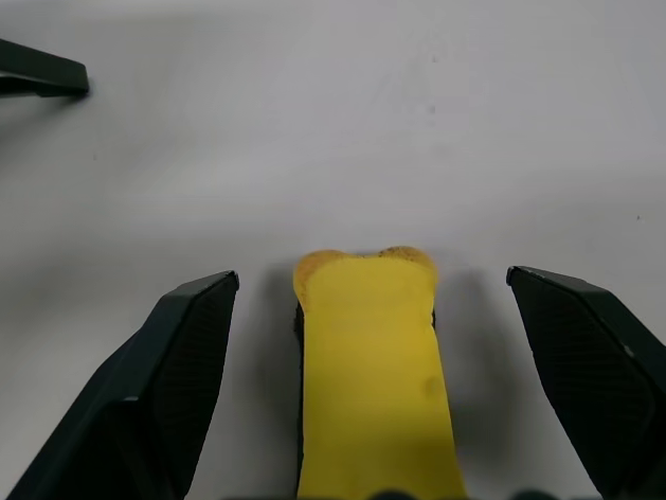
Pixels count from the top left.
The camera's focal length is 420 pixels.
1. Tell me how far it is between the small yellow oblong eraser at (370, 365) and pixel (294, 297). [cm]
4 cm.
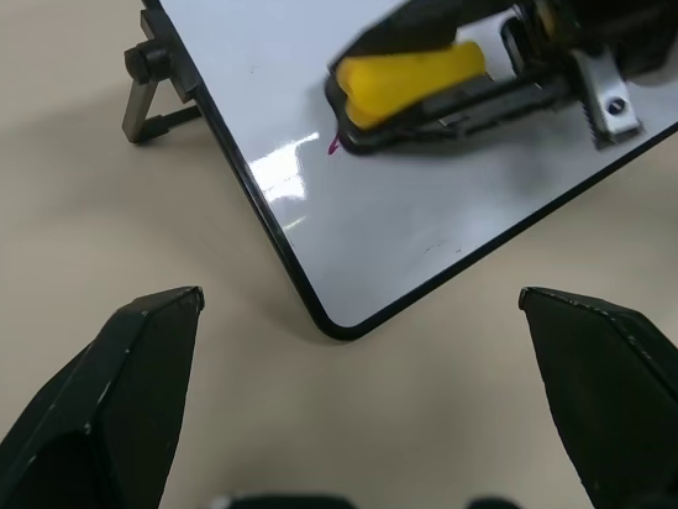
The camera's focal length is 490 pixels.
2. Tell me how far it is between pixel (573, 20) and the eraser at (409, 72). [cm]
5 cm.
